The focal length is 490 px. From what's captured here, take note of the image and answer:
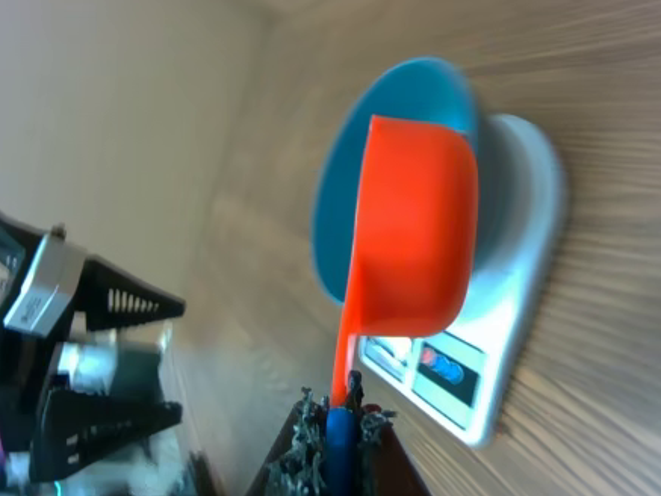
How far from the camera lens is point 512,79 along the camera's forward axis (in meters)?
0.387

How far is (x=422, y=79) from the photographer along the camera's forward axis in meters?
0.332

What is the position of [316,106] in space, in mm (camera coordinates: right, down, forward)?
(-19, -207, 722)

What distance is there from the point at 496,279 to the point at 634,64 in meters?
0.159

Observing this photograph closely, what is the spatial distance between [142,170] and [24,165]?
20.3 centimetres

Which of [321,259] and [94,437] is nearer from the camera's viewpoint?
[94,437]

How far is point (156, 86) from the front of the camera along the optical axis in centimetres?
98.6

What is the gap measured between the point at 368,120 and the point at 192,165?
756 millimetres

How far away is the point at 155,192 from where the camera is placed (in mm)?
1037

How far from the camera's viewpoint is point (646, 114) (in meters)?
0.281

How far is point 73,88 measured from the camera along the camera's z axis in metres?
0.925

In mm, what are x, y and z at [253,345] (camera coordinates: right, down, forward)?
(-106, 136, 688)

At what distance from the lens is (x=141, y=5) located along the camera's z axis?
0.935 meters

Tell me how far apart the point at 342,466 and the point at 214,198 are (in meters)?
1.062

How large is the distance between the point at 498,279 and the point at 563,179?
0.265ft

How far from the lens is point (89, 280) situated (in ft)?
1.192

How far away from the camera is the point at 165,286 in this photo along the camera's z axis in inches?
43.09

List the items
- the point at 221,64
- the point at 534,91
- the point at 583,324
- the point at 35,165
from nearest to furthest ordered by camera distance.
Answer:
the point at 583,324, the point at 534,91, the point at 35,165, the point at 221,64

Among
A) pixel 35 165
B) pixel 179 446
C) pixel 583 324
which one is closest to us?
pixel 583 324

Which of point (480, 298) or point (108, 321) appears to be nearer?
point (480, 298)

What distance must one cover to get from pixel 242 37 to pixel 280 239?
1.799 ft

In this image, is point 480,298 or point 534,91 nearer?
point 480,298

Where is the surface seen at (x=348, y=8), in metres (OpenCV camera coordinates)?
(0.027, -0.353, 0.720)
